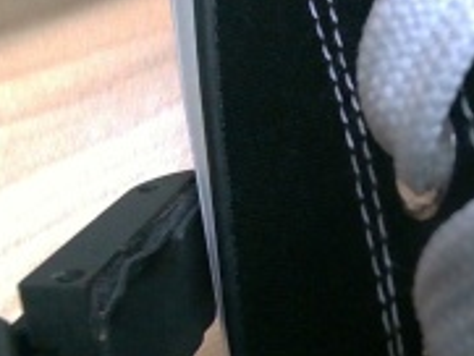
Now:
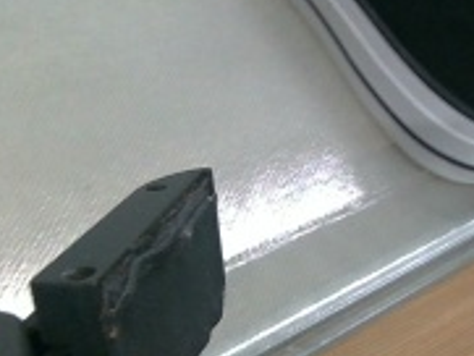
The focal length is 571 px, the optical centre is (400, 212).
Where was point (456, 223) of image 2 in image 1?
out of view
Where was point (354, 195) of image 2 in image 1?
out of view
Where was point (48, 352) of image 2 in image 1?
on the gripper
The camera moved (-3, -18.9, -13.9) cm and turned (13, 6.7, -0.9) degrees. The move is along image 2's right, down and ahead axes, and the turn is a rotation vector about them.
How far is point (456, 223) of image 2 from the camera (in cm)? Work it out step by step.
Match in image 1: out of view, so can't triangulate
Depth by eye ≈ 18.6 cm
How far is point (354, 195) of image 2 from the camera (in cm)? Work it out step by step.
Match in image 1: out of view, so can't triangulate
Depth by eye ≈ 17.9 cm
